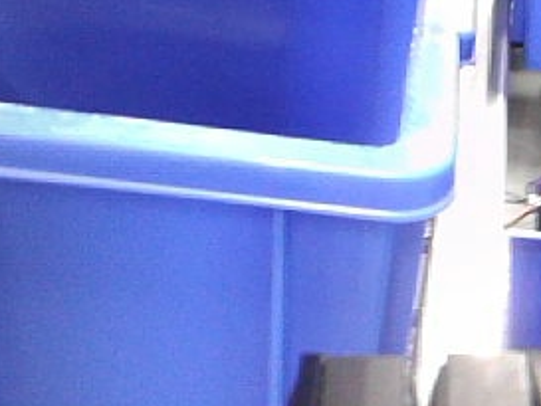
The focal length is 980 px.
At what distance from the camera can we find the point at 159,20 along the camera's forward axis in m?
0.592

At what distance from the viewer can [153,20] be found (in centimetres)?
59.3

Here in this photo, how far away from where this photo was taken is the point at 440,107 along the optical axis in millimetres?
304

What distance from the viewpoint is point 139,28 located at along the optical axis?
1.959ft

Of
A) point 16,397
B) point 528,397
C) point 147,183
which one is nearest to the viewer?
point 528,397

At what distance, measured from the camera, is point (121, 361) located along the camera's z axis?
1.077 ft

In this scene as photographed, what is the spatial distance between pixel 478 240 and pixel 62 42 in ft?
0.921

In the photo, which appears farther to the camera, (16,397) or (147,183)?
(16,397)

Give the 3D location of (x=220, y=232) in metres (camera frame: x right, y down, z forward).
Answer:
(-0.014, 0.009, 0.292)

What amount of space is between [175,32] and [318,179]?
0.343 m

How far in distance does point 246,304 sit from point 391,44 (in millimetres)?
312

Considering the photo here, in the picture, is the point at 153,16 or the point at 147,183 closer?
the point at 147,183

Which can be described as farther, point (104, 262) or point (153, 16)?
point (153, 16)

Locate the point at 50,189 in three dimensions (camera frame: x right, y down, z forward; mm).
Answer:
(-62, -4, 293)

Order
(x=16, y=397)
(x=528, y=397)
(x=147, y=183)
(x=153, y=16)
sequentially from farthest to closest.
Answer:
(x=153, y=16), (x=16, y=397), (x=147, y=183), (x=528, y=397)

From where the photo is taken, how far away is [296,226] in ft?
0.937

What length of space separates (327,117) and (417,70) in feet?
0.932

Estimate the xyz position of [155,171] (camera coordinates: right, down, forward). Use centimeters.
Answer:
(-3.1, -0.9, 27.9)

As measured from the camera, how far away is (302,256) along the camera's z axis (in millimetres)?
291

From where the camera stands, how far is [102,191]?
29.0 cm

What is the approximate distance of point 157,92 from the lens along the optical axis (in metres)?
0.613

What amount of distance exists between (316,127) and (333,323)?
0.319 meters

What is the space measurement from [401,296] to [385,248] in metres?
0.027
